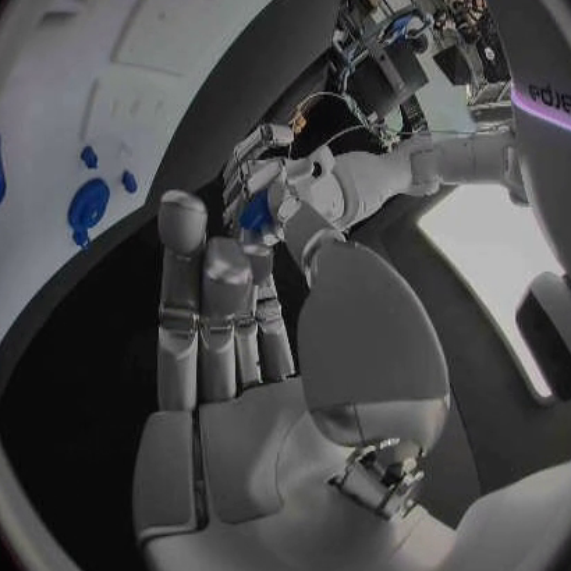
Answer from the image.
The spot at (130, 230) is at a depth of 32 centimeters.
